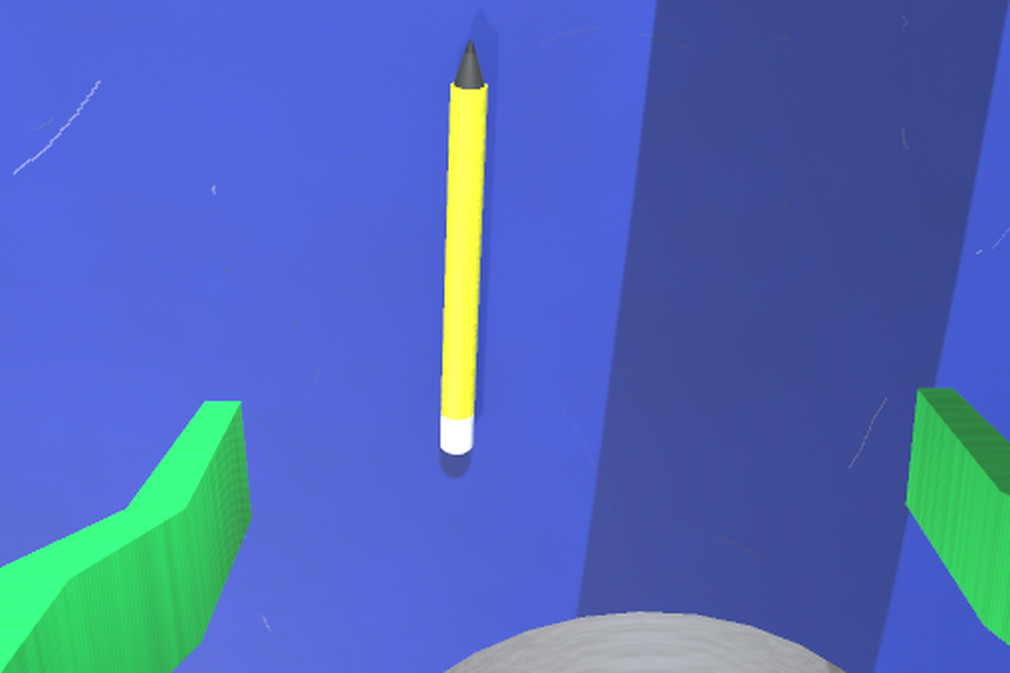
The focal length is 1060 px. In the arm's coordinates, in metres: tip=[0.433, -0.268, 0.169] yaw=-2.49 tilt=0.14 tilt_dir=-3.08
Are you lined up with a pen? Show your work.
Pen: at (463, 253)
Going straight down, the gripper lands at: (491, 170)
Error right in the image ≈ -0.009 m
Error up in the image ≈ -0.020 m
Image right, in the arm's axes = (cos(yaw), sin(yaw)) = (cos(-2.49), sin(-2.49)) = (-0.795, -0.606)
Image up, in the arm's axes = (-sin(yaw), cos(yaw)) = (0.606, -0.795)
Move = error right × image right + error up × image up = -0.009 × (-0.795, -0.606) + (-0.020) × (0.606, -0.795) = (-0.005, 0.021) m
Goal = tip + move = (0.433, -0.268) + (-0.005, 0.021) = (0.428, -0.247) m
Length of the move = √((-0.005)² + 0.021²) = 0.022 m
Lined up (within 0.02 m)? 0.022 ≥ 0.02, so no
